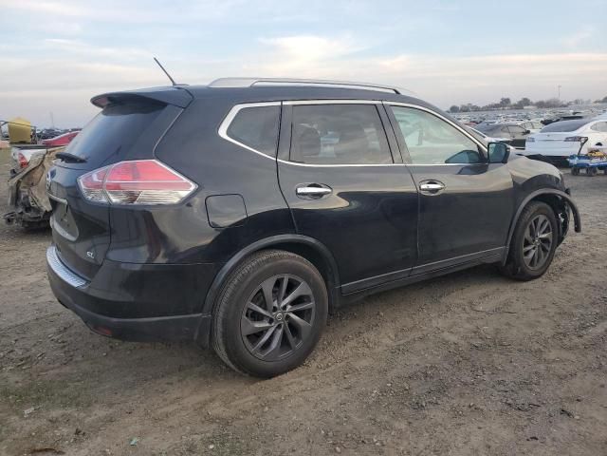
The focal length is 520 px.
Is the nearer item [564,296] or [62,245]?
[62,245]

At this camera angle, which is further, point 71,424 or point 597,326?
point 597,326

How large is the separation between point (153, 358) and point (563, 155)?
44.5 ft

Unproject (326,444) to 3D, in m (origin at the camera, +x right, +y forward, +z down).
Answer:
(0.12, 2.68, 1.11)

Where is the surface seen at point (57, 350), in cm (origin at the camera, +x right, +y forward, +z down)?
(-180, 382, 89)

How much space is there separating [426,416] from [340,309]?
170cm

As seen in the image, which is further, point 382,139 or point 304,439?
point 382,139

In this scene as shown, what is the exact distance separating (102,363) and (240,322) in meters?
1.22

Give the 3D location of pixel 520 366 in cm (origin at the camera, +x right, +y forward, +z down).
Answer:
(141, 340, 90)

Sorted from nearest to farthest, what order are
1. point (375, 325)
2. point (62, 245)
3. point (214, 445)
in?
point (214, 445)
point (62, 245)
point (375, 325)

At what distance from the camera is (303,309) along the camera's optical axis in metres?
3.35

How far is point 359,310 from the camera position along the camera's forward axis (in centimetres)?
445

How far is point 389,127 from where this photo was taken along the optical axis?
3.89 m

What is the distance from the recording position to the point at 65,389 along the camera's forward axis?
3.28 metres

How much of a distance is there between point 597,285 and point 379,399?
2909 mm

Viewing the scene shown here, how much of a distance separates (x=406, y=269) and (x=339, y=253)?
0.71m

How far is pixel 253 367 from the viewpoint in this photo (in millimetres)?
3188

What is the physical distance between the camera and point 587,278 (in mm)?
5016

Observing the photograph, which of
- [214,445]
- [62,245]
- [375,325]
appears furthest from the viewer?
[375,325]

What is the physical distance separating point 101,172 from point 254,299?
1.15m

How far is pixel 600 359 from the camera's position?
3.45m

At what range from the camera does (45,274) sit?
567cm

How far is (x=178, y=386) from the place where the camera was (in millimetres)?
3314
